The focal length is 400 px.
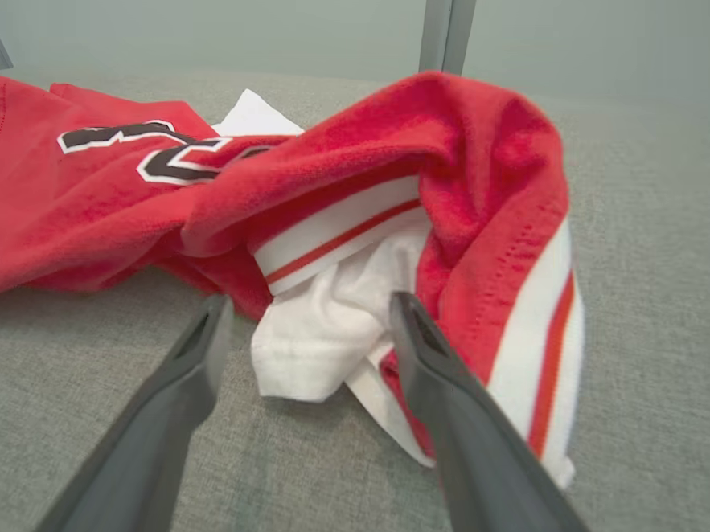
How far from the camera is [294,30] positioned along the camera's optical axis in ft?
2.080

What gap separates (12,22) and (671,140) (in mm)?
1127

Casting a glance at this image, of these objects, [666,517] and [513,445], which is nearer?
[513,445]

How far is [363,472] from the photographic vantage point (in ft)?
0.463

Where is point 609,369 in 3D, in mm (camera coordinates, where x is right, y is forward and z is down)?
(103, 175, 42)

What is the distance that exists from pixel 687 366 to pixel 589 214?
106 millimetres

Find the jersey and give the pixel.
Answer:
[103,194]

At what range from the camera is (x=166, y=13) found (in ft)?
2.147

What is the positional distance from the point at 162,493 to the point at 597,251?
0.238 meters

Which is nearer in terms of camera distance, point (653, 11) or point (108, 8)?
point (653, 11)

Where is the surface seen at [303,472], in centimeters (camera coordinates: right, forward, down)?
(-1.8, 14.0, 7.5)

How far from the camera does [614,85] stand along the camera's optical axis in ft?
1.975

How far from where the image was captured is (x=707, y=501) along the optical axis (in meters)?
0.139

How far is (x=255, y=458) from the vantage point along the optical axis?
0.468 feet

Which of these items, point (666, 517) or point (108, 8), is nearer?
point (666, 517)

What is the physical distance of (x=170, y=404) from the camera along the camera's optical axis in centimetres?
6.9

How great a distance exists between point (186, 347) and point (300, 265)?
0.192ft

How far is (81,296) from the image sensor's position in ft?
0.644
